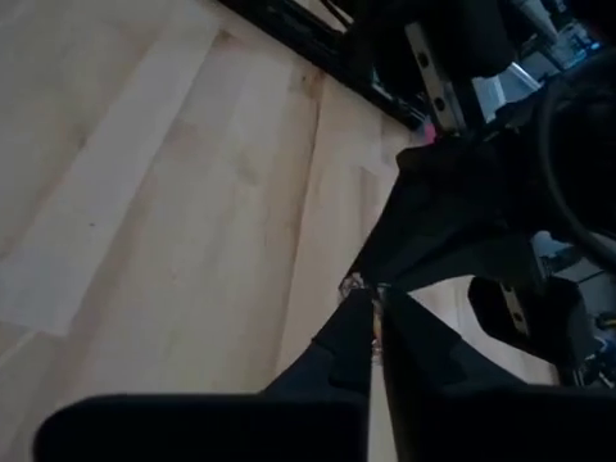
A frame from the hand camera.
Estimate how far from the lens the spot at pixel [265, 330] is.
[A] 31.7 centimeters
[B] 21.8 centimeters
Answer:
A
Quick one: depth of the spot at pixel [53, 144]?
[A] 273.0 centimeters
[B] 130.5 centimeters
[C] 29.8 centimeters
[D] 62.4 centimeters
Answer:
C
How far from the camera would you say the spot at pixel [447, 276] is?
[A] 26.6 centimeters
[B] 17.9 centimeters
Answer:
B
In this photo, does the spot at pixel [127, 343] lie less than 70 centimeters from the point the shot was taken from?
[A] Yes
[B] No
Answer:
A
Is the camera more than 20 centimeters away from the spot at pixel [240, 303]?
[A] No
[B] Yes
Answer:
B
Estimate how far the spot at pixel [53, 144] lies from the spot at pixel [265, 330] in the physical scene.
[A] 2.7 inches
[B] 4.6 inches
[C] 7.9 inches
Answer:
C
